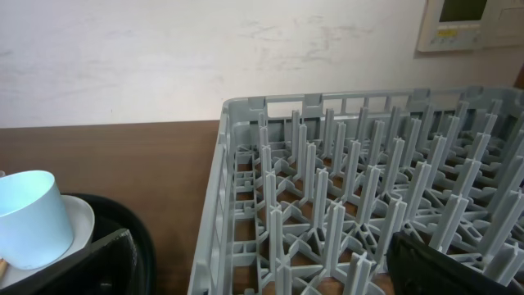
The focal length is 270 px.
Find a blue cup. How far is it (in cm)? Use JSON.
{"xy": [35, 224], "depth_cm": 25.2}
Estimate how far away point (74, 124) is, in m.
0.643
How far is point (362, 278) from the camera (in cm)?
17.7
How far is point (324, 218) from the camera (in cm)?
31.0
